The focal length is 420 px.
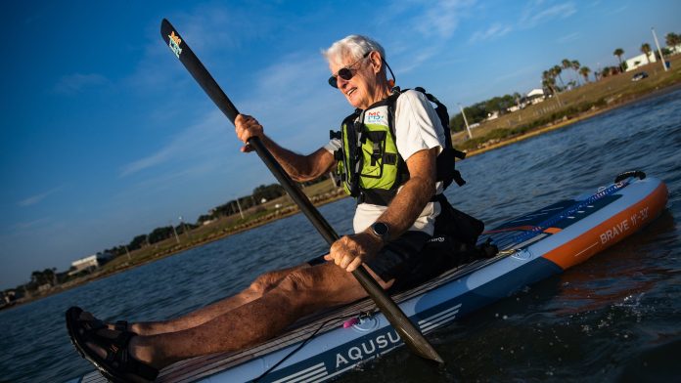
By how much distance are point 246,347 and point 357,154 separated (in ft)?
6.83

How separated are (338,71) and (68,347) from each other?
379 inches

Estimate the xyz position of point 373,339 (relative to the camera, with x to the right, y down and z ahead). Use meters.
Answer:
(0.29, 1.30, 3.68)

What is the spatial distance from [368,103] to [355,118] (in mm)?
279

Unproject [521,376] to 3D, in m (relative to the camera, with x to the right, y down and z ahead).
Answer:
(1.25, 1.29, 2.92)

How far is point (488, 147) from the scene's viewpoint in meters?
54.4

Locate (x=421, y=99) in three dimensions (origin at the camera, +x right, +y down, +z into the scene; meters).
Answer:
(0.71, -0.81, 3.71)

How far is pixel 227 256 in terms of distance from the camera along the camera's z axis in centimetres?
2517

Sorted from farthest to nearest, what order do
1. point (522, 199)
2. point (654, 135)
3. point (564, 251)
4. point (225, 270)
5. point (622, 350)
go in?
point (225, 270), point (654, 135), point (522, 199), point (564, 251), point (622, 350)

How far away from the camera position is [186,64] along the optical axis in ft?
12.9

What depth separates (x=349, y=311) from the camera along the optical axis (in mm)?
4152

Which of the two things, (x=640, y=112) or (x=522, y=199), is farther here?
(x=640, y=112)

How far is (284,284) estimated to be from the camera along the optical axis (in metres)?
3.65

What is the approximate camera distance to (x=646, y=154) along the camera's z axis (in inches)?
422

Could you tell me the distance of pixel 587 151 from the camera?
1526cm

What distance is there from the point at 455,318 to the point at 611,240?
7.94 ft

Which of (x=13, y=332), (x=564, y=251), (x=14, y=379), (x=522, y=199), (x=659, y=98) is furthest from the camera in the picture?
(x=659, y=98)

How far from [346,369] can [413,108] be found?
7.67ft

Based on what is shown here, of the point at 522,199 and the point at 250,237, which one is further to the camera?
the point at 250,237

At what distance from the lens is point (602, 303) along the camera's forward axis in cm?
362

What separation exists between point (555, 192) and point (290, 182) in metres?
8.66

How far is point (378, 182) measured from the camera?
13.1 ft
